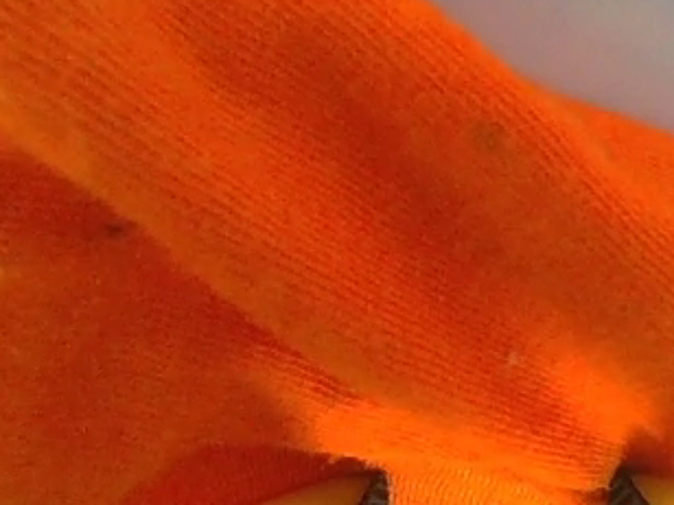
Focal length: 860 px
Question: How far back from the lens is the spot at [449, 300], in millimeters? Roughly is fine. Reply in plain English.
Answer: That's 71mm.

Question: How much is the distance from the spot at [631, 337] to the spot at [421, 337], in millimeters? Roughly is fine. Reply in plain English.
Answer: I get 18mm.

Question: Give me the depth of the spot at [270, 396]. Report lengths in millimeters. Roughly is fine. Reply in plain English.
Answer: The spot at [270, 396] sits about 80mm away.

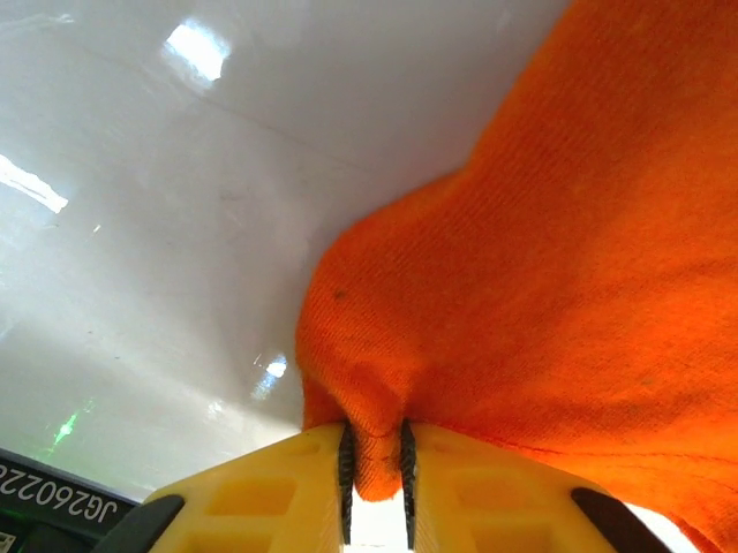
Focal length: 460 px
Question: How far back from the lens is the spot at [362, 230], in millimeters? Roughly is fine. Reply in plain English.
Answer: That's 64mm.

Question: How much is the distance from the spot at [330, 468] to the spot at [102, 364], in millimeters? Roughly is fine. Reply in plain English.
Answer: I get 50mm.

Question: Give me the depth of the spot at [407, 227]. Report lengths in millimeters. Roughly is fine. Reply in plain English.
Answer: The spot at [407, 227] sits about 63mm away.

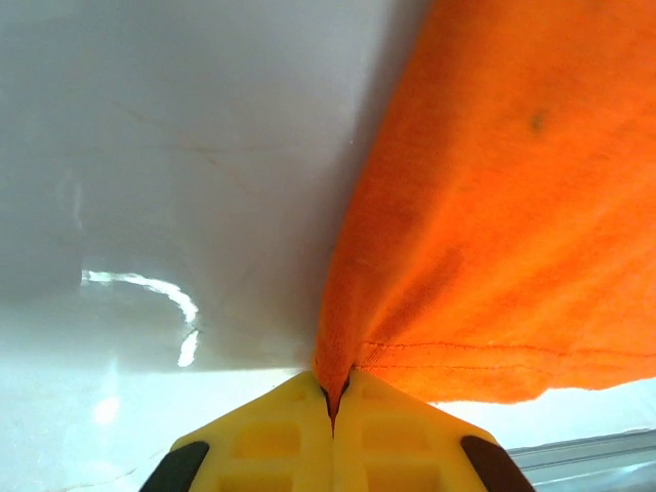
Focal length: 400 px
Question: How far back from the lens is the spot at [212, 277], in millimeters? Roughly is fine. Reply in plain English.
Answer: That's 76mm.

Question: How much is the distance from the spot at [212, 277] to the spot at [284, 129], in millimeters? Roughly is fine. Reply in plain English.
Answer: I get 32mm.

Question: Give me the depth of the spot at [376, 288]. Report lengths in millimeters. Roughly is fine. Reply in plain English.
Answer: The spot at [376, 288] sits about 86mm away.

